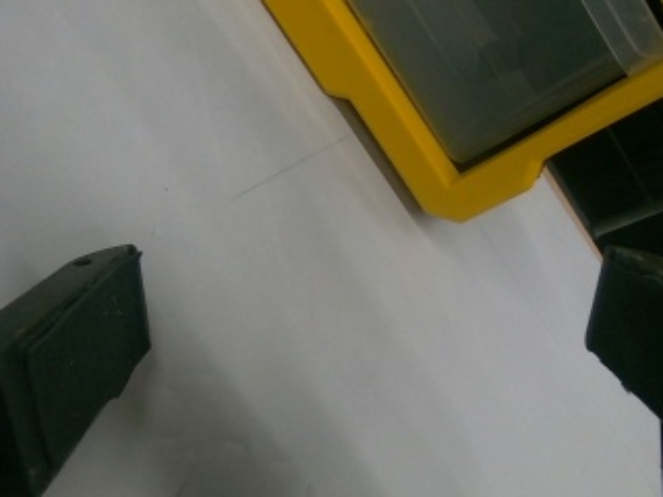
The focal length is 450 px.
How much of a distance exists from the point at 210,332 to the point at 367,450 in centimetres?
6.1

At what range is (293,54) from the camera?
0.623 feet

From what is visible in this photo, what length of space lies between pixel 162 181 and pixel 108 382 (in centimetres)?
6.8

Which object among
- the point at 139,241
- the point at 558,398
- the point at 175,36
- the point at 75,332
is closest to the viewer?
the point at 75,332

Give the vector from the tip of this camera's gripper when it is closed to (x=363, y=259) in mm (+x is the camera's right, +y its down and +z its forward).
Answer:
(4, -4, 57)

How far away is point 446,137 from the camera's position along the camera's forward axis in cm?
18.6

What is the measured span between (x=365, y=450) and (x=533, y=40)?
0.480 ft

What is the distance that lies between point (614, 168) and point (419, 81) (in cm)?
154.8

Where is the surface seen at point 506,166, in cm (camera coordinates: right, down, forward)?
(6.6, -3.1, 16.9)

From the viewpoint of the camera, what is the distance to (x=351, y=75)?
0.18 m

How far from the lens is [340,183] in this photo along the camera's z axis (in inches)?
7.02

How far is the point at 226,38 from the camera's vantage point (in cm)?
16.6

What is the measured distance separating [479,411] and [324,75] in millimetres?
152

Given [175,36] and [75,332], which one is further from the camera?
[175,36]

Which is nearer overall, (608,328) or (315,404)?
(608,328)

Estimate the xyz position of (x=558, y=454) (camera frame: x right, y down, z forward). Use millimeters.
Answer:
(107, 97, 211)

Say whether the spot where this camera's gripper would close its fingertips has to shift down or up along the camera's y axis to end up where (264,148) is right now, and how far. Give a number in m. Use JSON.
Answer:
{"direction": "up", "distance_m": 0.044}

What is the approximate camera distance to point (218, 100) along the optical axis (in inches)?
5.94

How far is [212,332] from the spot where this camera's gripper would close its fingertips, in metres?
0.04

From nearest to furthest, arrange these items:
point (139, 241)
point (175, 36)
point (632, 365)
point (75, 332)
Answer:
point (75, 332) < point (632, 365) < point (139, 241) < point (175, 36)

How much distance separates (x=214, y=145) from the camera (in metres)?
0.14

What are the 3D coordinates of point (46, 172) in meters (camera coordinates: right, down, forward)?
(-0.067, -0.018, 0.104)

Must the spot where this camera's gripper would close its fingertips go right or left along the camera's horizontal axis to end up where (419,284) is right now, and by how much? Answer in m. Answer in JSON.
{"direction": "right", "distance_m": 0.029}

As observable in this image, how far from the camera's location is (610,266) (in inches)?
3.39

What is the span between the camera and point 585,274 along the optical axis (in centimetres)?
33.6

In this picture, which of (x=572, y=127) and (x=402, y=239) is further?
(x=402, y=239)

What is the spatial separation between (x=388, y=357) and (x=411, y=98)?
4.13 inches
